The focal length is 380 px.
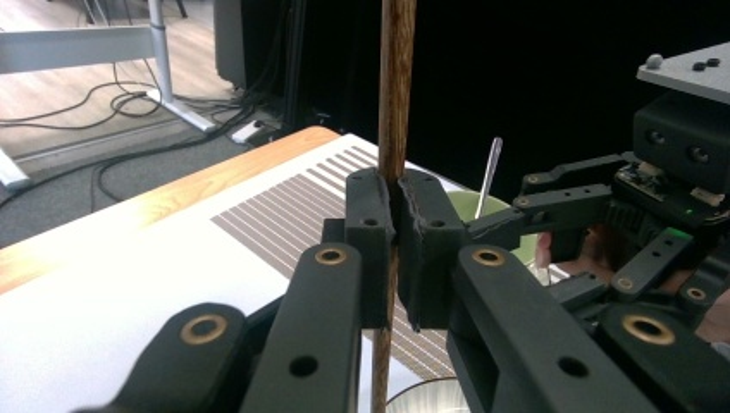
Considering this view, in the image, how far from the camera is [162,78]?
1854 mm

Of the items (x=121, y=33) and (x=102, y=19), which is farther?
(x=102, y=19)

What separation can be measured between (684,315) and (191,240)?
400 millimetres

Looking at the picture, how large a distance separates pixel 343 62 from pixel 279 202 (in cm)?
127.7

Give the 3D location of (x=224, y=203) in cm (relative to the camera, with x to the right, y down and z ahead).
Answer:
(-17.0, -0.3, 45.3)

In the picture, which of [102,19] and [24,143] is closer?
[24,143]

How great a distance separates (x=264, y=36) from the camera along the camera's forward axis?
169.3cm

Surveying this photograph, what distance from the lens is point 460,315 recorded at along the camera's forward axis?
79 millimetres

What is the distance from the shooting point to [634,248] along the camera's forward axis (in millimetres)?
200

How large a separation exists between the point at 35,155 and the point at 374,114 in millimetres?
1350

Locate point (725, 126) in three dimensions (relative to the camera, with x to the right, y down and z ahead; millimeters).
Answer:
(146, -32, 150)

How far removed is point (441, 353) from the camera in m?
0.344

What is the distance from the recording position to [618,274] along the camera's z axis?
5.85 inches

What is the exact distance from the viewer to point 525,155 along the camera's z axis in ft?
3.942

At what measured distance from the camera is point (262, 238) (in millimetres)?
419

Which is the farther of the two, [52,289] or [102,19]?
[102,19]

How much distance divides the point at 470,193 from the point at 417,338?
0.180m
